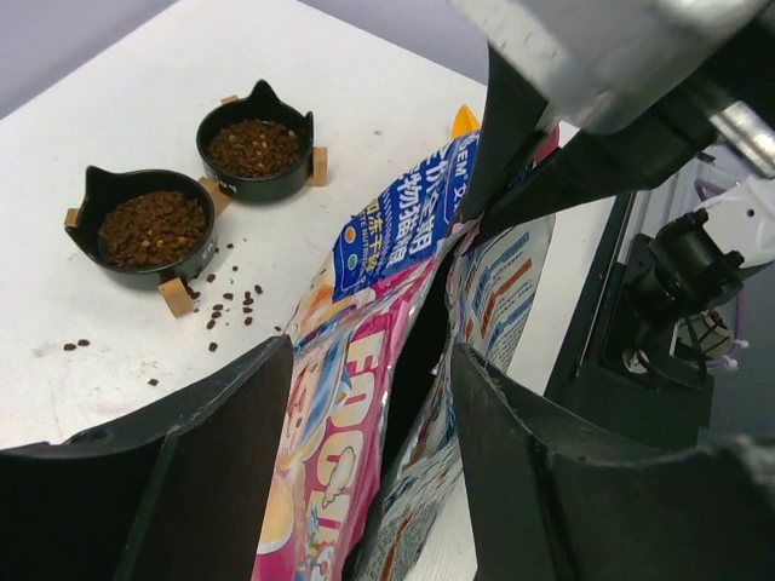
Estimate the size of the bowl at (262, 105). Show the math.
Actual size ≈ 13.4 cm
Edge pixels: (220, 105), (302, 187)
Size in the image = sqrt((302 - 220)^2 + (187 - 105)^2) = 116 px
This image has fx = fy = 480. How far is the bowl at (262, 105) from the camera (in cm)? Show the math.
Distance from the camera = focal length * actual size / size in the image = 480 * 13.4 / 116 = 55.4 cm
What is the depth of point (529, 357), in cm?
50.3
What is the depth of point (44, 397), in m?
0.420
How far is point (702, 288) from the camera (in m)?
0.435
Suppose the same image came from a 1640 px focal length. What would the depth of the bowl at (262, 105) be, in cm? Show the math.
Distance from the camera = focal length * actual size / size in the image = 1640 * 13.4 / 116 = 189.4 cm
